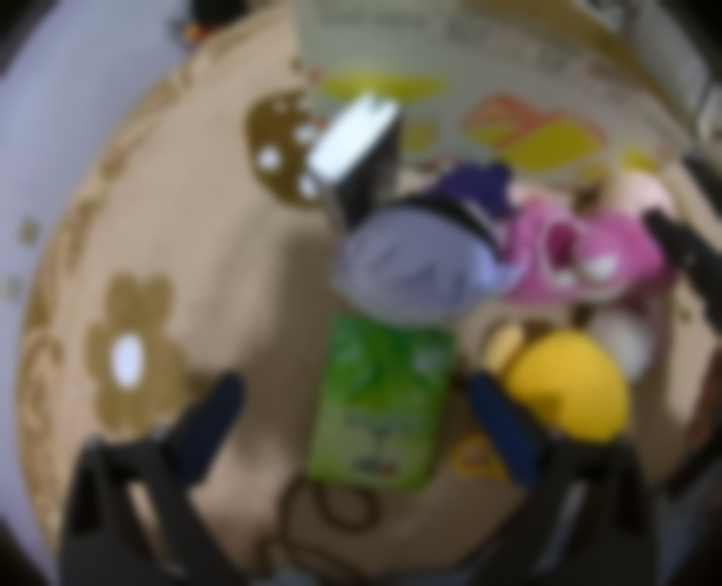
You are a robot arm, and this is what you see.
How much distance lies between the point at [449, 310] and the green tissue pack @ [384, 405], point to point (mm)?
45 mm.
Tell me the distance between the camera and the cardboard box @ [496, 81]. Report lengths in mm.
79 mm.
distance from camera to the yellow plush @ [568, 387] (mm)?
97 mm.
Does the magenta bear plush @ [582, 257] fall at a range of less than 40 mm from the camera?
No.
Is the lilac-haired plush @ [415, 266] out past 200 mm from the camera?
No.
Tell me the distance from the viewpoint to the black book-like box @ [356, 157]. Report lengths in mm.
93 mm.
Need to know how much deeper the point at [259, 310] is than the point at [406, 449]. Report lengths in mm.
42 mm.
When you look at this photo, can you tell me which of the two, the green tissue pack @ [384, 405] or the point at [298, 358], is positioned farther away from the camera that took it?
The point at [298, 358].
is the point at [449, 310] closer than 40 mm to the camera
No.
